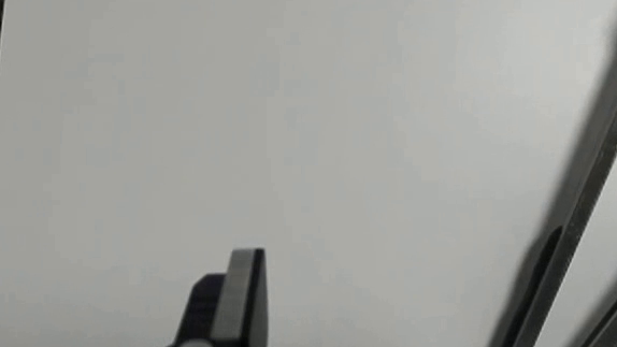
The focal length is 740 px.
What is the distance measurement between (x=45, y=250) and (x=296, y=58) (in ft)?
0.51

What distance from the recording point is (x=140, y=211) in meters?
0.36

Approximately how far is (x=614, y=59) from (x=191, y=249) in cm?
21.8

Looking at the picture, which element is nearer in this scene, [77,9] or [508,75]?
[508,75]

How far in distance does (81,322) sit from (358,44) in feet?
0.63

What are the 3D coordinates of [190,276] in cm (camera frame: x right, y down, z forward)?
(-5.7, 5.0, 35.5)

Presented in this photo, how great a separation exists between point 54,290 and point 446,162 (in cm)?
20.0

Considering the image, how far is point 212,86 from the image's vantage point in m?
0.36

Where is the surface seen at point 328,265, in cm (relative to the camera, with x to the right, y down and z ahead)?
(1.0, 4.4, 34.8)

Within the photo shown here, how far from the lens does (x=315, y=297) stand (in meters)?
0.35

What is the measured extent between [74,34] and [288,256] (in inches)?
6.00

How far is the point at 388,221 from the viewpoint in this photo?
13.64 inches

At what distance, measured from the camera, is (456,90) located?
347 mm

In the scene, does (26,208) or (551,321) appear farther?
(26,208)

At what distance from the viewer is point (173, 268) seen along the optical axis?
356mm

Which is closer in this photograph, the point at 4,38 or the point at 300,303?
the point at 300,303

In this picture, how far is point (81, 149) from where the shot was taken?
365 millimetres

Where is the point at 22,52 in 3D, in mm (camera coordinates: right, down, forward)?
(-142, -60, 370)

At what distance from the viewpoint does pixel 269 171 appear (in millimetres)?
354

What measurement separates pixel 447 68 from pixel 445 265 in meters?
0.09

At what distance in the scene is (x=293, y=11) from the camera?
35.7cm
